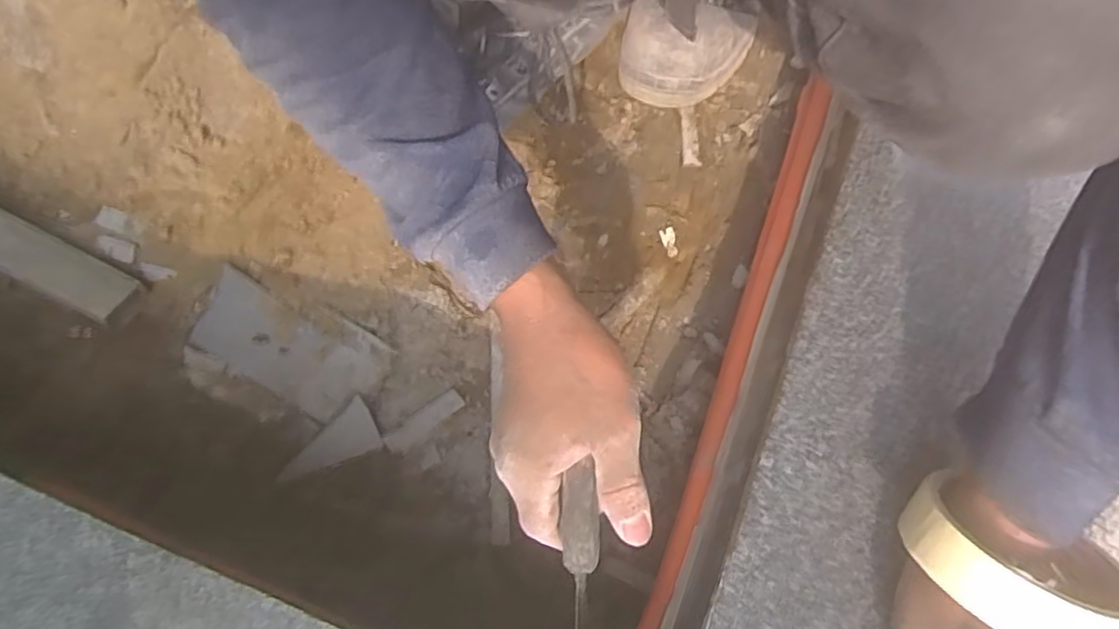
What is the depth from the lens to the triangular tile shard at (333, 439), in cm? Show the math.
Edges: (362, 397), (279, 481)
Physical span across the view ≈ 9.5 cm
Span in the image = sqrt((362 - 279)^2 + (481 - 397)^2) = 118 px
Focal length ≈ 620 px
Distance = focal length * physical span / span in the image = 620 * 9.5 / 118 = 49.9 cm
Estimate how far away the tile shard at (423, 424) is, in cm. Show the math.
Edges: (389, 450), (460, 395)
Physical span across the view ≈ 7.5 cm
Span in the image = sqrt((460 - 389)^2 + (450 - 395)^2) = 90 px
Distance = focal length * physical span / span in the image = 620 * 7.5 / 90 = 51.7 cm
